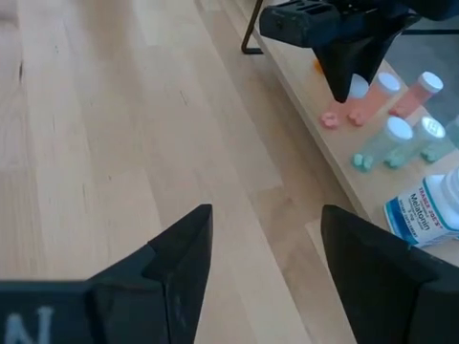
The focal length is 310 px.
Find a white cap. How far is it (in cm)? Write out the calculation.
Position in the image: (430, 81)
Endpoints: (422, 73), (439, 90)
Size in the image = sqrt((439 - 422)^2 + (90 - 73)^2) = 24 px
True size: about 2.6 cm
Distance from the camera = focal length * true size / size in the image = 310 * 2.6 / 24 = 33.6 cm
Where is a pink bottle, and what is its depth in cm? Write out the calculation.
Position in the image: (385, 85)
Endpoints: (356, 125), (393, 75)
Size in the image = sqrt((393 - 356)^2 + (125 - 75)^2) = 62 px
True size: about 6.5 cm
Distance from the camera = focal length * true size / size in the image = 310 * 6.5 / 62 = 32.5 cm
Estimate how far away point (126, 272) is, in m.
0.063
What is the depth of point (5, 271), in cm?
23.1
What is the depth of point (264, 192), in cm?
33.5
